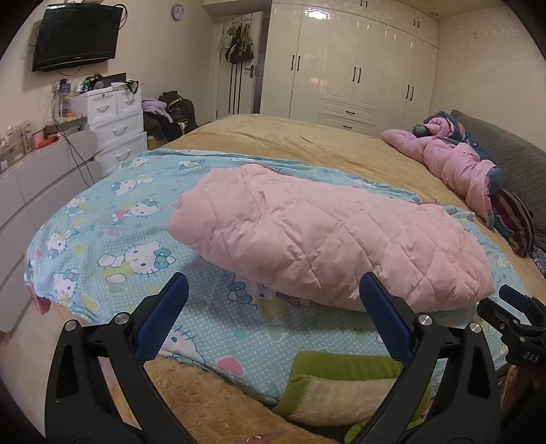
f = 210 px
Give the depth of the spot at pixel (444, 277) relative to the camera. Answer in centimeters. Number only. 23.2
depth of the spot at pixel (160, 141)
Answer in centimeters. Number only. 152.7
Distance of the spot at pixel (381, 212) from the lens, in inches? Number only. 12.6
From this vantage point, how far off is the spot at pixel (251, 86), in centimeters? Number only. 265.5
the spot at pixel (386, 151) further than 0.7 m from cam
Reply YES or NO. YES
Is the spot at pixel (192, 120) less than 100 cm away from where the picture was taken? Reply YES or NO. NO
